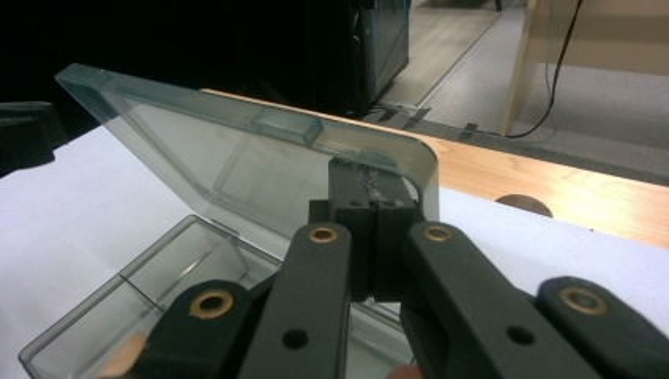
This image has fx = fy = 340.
<question>Ranking the surface at column 49, row 187 and the surface at column 518, row 81 by distance from the camera, which comes out farther?</question>
<answer>the surface at column 518, row 81</answer>
<question>Ranking the surface at column 302, row 258 and the surface at column 447, row 95 by distance from the camera, which comes out farther?</question>
<answer>the surface at column 447, row 95</answer>
<question>Ranking the surface at column 371, row 245 and the surface at column 554, row 311 by distance from the camera, which comes out farther?</question>
<answer>the surface at column 371, row 245</answer>
